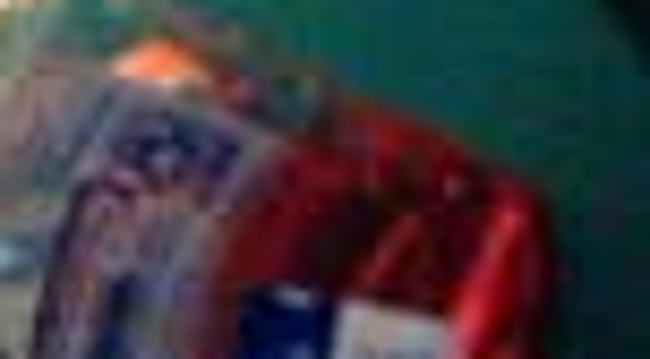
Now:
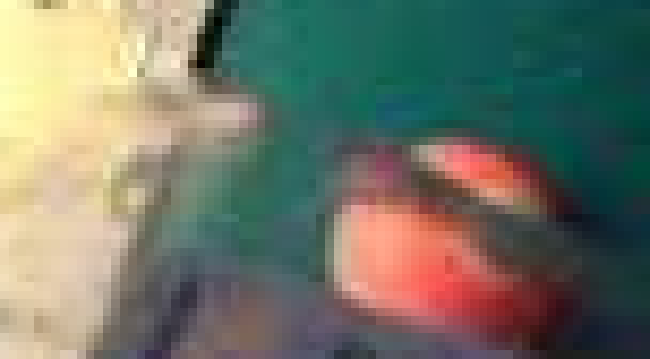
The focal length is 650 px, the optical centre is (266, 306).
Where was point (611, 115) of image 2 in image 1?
[271, 22]
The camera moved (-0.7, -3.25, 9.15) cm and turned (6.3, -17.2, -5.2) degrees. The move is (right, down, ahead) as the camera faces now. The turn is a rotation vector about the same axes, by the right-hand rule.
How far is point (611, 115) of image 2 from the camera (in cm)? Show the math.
In image 1: (271, 22)
Lens distortion: too large to triangulate
Estimated depth ≈ 16.4 cm
